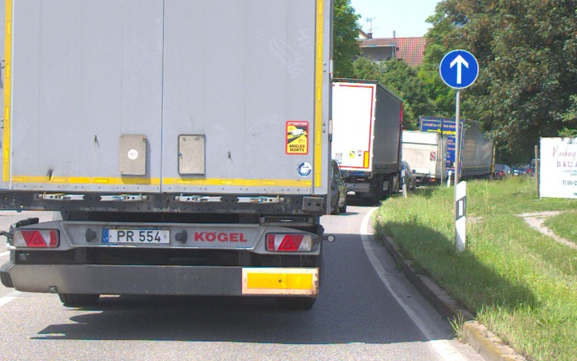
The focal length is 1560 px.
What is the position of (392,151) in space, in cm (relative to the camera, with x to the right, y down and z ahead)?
(343, -94, 5160)

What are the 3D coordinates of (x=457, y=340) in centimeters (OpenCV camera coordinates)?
(134, 126, 1244)

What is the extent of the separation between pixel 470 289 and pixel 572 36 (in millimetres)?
36515

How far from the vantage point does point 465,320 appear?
1319cm

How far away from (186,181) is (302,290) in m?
1.19

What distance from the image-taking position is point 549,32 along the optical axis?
164ft

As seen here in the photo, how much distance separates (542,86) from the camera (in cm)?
4841

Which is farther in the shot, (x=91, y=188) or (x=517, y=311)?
(x=517, y=311)

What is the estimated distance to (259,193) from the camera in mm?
11731

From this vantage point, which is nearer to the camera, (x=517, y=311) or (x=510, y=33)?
(x=517, y=311)

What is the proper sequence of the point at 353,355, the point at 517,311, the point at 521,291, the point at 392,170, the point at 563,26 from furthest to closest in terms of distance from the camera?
the point at 392,170 → the point at 563,26 → the point at 521,291 → the point at 517,311 → the point at 353,355

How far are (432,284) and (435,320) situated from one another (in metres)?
2.60

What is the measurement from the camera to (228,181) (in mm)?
11704

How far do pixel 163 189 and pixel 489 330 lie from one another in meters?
2.76

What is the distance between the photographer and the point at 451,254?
19198 millimetres

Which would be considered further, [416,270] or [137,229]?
[416,270]

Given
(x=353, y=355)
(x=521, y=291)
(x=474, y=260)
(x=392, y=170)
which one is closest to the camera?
(x=353, y=355)

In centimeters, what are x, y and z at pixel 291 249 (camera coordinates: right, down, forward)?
(2, 52, 1171)

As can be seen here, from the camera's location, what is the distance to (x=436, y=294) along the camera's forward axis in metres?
16.1

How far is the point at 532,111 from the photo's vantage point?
48.9 metres

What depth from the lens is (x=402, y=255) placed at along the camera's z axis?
22580 millimetres

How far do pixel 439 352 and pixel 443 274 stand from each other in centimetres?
466

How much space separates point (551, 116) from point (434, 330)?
36.6 metres
